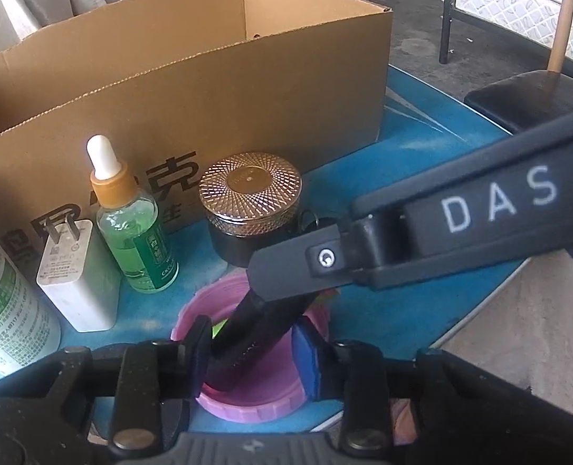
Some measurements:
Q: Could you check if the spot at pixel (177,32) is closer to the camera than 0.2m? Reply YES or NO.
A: NO
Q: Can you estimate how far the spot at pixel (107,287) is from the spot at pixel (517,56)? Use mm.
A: Somewhere around 2206mm.
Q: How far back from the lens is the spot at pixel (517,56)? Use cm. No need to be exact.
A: 167cm, roughly.
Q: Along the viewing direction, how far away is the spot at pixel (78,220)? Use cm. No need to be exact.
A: The depth is 20cm.
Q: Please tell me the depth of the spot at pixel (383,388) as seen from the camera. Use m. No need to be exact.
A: Roughly 0.08m from the viewpoint.
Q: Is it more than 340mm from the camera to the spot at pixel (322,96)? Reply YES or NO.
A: NO
